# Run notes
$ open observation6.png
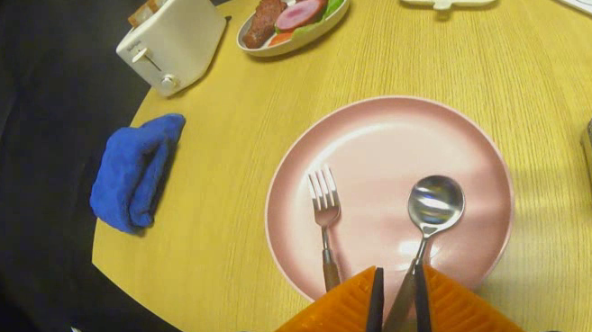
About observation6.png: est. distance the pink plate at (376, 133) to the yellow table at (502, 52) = 18 cm
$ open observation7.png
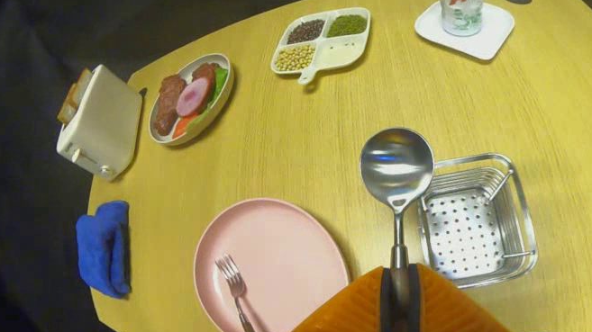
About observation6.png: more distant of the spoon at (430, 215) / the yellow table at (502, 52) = the yellow table
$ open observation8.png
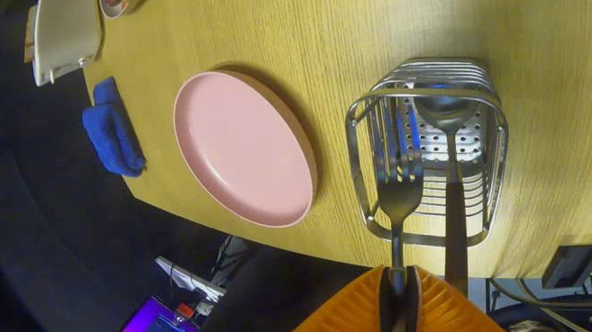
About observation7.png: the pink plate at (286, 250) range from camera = 30 cm
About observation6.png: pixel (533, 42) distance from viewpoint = 23 cm
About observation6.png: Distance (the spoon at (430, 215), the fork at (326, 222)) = 8 cm
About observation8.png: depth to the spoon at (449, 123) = 16 cm
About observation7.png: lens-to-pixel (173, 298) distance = 35 cm
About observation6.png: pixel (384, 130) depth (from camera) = 25 cm
